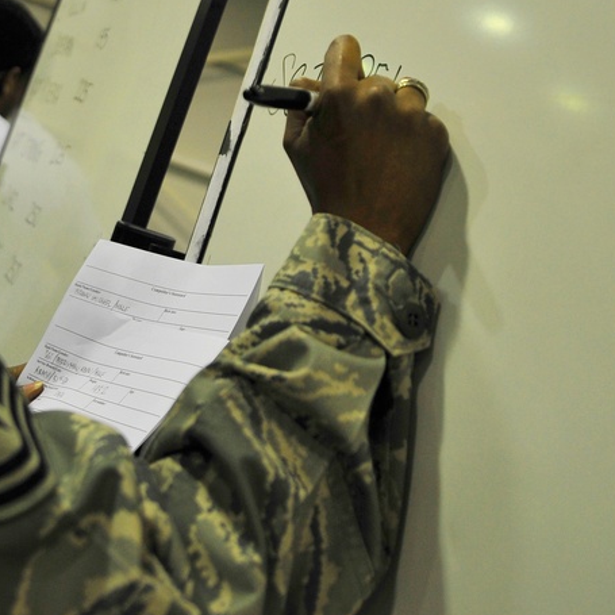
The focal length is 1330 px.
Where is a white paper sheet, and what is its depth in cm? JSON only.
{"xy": [137, 335], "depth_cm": 90.5}
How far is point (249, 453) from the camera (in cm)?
73.5
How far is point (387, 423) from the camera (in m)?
0.783
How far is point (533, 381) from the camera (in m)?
0.719
